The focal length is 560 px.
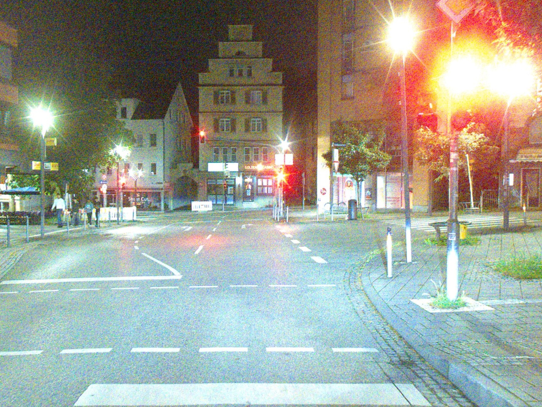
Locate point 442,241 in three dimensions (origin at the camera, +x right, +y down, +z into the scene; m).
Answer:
(4.90, 1.03, 16.16)

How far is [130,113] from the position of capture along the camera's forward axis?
2439 inches

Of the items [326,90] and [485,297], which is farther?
[326,90]

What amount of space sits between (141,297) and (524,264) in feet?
22.6

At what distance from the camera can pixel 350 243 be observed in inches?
713

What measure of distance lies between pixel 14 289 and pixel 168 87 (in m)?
57.5

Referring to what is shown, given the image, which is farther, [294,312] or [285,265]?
[285,265]

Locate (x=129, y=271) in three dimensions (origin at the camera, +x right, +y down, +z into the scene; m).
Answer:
(-3.14, 1.43, 12.31)

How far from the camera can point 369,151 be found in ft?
106

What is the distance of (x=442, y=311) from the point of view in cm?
760

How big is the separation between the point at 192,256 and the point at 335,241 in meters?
5.73

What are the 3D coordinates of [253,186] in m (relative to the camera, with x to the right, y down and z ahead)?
(-2.07, -1.91, 64.64)

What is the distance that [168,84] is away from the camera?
66.0m

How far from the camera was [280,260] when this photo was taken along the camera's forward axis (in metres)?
14.1

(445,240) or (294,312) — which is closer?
(294,312)

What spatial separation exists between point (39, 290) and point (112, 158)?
2608 centimetres

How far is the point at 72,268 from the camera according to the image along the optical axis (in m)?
13.1

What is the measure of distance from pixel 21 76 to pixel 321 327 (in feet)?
108

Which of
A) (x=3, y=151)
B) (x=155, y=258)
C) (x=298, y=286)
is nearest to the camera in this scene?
(x=298, y=286)

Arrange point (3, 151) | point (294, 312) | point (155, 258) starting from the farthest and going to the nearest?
point (3, 151), point (155, 258), point (294, 312)

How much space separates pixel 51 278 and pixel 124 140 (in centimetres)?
2862

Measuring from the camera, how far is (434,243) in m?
16.3

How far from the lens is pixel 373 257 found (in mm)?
13911
